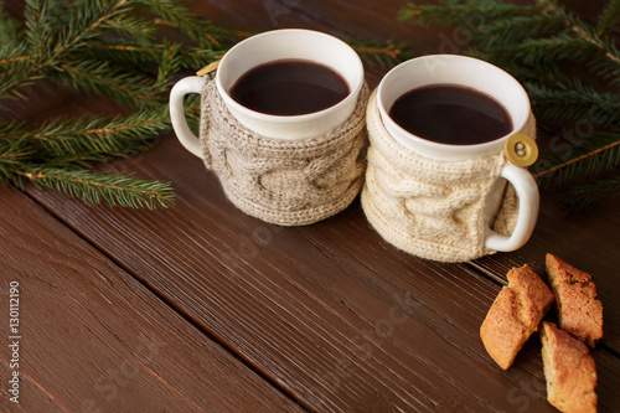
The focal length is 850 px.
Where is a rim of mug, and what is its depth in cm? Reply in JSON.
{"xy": [448, 146], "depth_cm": 44.2}
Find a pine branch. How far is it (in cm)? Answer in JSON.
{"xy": [102, 187], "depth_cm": 54.8}
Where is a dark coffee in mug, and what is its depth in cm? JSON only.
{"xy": [451, 114], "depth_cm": 48.6}
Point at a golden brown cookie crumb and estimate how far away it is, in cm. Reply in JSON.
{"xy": [515, 315], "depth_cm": 47.0}
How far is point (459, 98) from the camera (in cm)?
49.4
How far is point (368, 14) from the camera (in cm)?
68.4
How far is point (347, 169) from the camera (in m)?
0.505
